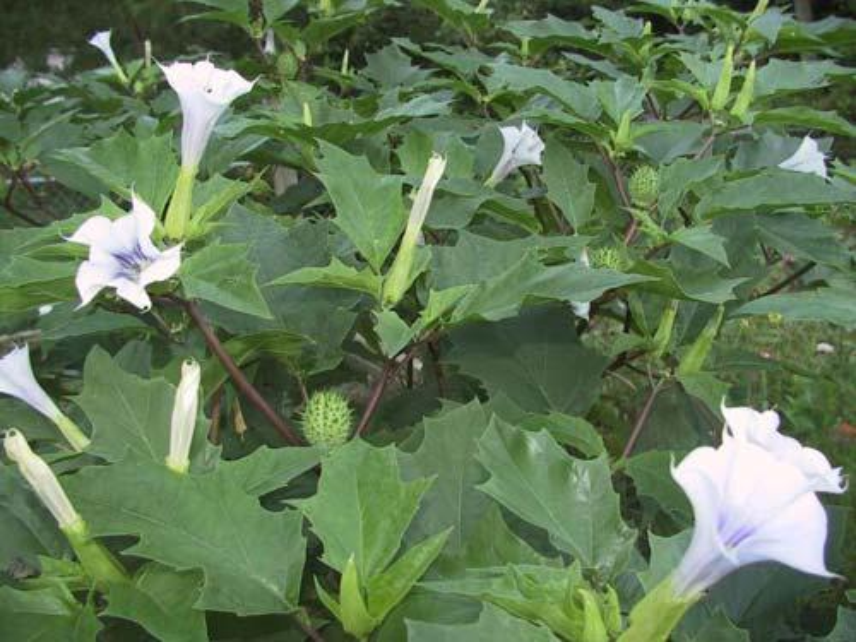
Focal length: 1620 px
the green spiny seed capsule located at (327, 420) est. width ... 0.029 m.
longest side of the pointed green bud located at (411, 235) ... 0.080 m.
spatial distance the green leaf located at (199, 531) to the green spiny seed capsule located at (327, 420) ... 0.145 m.
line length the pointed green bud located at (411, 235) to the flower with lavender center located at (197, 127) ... 0.124 m.
